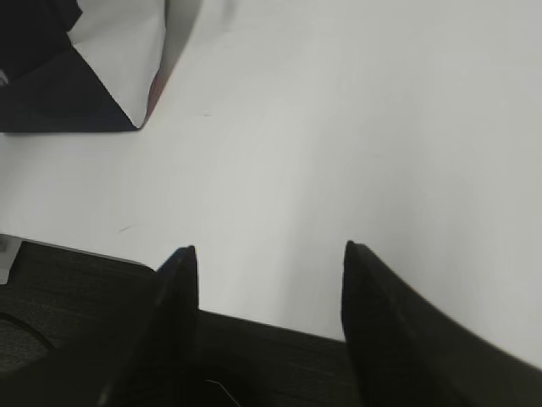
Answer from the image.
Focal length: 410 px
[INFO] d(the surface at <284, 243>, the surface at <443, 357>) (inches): 10
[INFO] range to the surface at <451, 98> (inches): 15
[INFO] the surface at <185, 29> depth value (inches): 17
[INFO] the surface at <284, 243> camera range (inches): 13
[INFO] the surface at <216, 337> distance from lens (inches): 40
